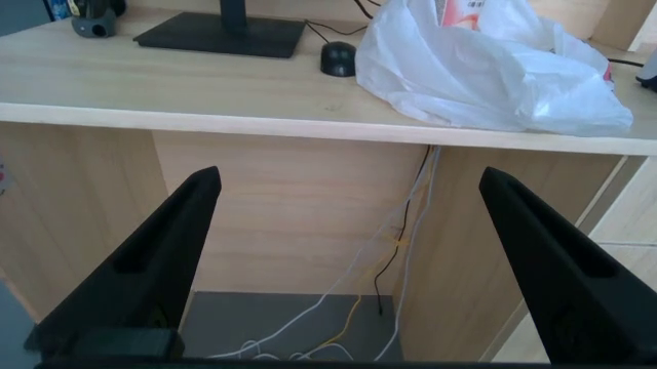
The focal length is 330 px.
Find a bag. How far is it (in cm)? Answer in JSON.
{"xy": [493, 71], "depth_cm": 26.5}
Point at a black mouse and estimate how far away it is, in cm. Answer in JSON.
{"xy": [340, 59], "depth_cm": 42.7}
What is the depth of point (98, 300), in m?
0.07
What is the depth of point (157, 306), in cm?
8.0
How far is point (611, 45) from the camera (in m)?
0.69
